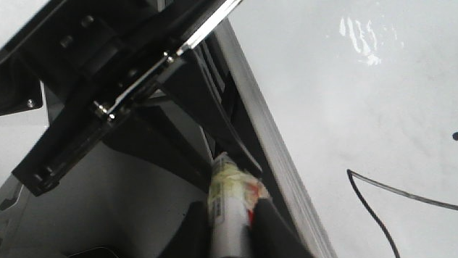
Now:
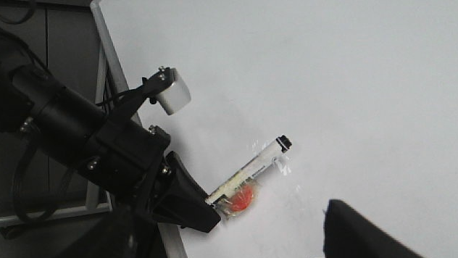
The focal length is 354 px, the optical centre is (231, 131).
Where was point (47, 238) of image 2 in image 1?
hidden
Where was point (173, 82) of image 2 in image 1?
moved
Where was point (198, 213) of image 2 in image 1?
moved
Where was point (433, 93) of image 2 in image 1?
out of view
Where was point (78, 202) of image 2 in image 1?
hidden
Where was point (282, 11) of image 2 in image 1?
out of view
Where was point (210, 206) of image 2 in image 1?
moved
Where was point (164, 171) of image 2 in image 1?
moved
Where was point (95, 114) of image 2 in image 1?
moved
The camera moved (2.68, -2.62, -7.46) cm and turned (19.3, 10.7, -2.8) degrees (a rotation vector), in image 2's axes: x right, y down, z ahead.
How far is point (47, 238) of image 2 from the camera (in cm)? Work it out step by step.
Match in image 1: hidden, so can't triangulate
Estimated depth ~ 123.8 cm
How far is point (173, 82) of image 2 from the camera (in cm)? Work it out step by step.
Match in image 1: it moved, so can't triangulate
Estimated depth ~ 29.4 cm
